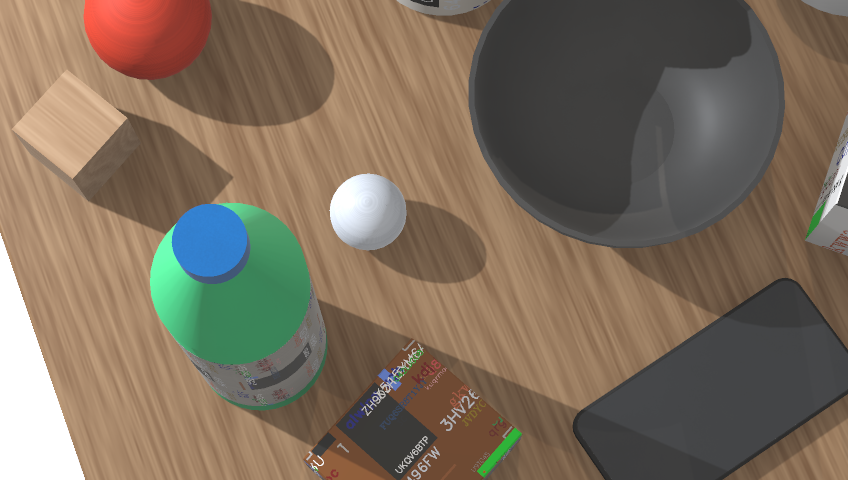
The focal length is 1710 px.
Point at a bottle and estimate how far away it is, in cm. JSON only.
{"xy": [241, 304], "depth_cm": 71.2}
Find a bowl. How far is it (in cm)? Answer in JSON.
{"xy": [626, 113], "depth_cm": 91.9}
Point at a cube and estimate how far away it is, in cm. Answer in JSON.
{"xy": [77, 135], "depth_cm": 87.7}
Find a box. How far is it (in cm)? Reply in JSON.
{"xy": [414, 428], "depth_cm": 85.3}
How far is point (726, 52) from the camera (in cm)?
90.0
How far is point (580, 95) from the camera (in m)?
0.921
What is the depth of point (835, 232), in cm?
87.4
